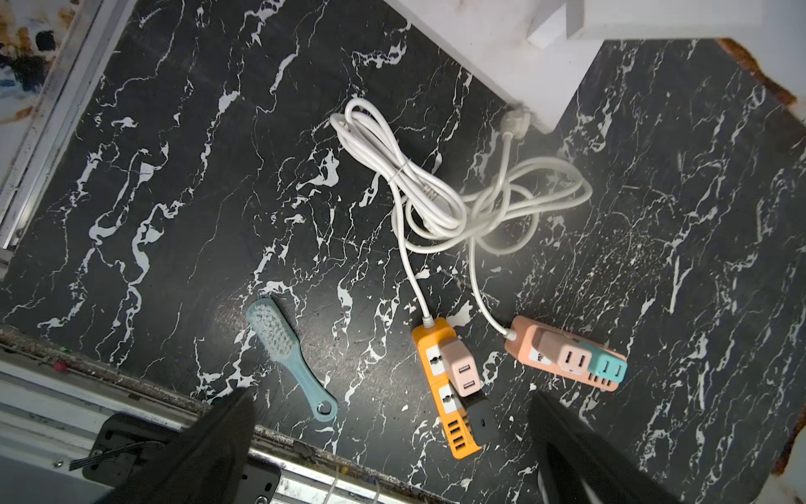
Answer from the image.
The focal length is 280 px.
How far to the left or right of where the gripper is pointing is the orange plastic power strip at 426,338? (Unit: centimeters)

Seen from the wrist camera, the orange plastic power strip at 426,338 is offset from the fingertips by 3.8 cm right.

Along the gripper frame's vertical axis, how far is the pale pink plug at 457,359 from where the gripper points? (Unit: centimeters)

The TCP, moving up or down in the gripper frame to center on the pale pink plug at 457,359, needs to go 14.1 cm down.

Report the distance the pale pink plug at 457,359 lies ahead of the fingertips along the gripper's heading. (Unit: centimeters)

Measured along the approach axis, the fingertips are short of the pale pink plug at 457,359 by 14.9 cm.

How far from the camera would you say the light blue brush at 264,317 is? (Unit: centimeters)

Along the camera's viewing axis, the light blue brush is 31.8 cm out.

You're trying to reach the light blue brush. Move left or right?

Measured against the claw, the light blue brush lies left.

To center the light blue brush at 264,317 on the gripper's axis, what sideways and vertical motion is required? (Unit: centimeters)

In the gripper's frame, pointing the fingers straight at the light blue brush at 264,317 calls for a shift of 14.6 cm left and 12.1 cm down.

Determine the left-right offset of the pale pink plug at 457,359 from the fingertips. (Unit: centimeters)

Relative to the jaws, the side-to-side position of the pale pink plug at 457,359 is 6.6 cm right.

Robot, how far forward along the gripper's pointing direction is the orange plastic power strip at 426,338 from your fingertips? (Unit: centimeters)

Depth-wise, along the approach, the orange plastic power strip at 426,338 lies in front of the fingers by 18.8 cm.

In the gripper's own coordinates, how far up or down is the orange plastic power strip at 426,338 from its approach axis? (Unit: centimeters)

The TCP, moving up or down in the tool frame to center on the orange plastic power strip at 426,338, needs to go 15.1 cm down.

